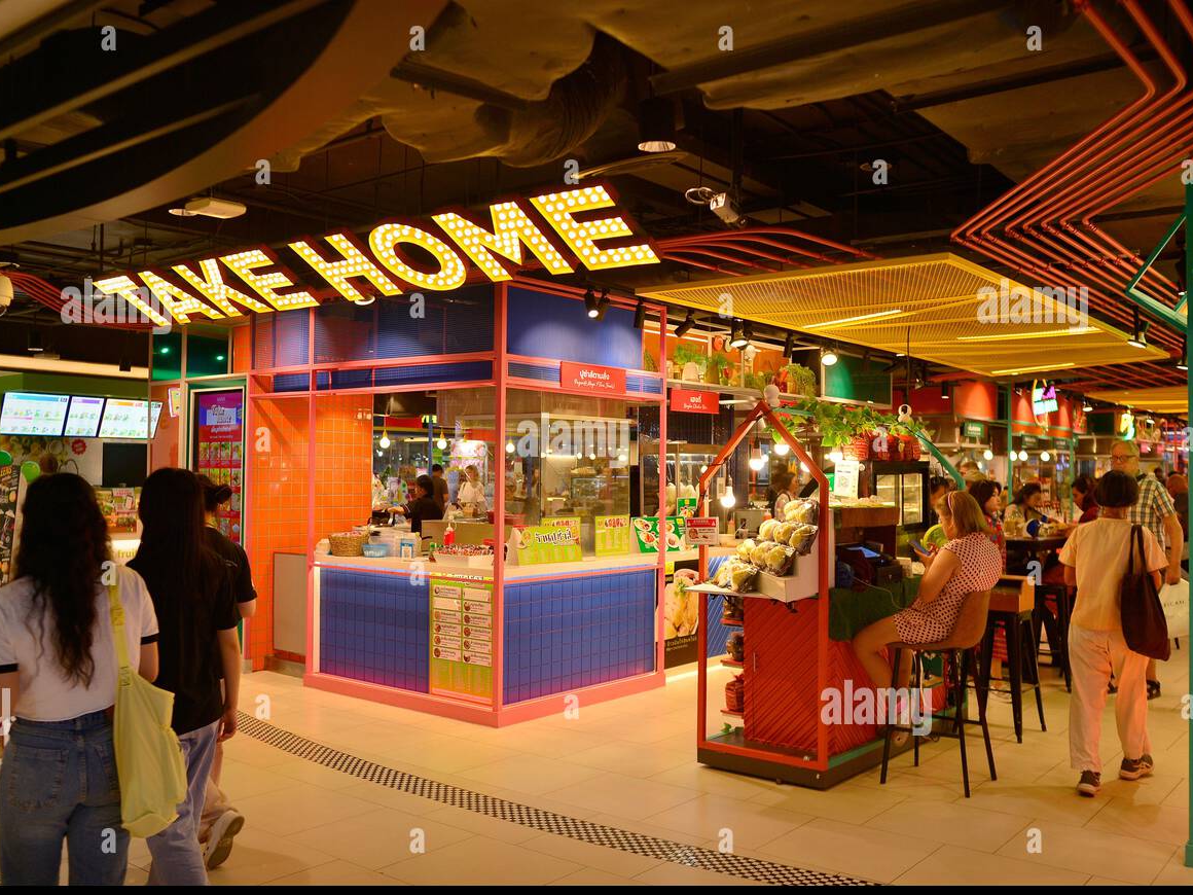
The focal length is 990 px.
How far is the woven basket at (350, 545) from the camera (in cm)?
838.3
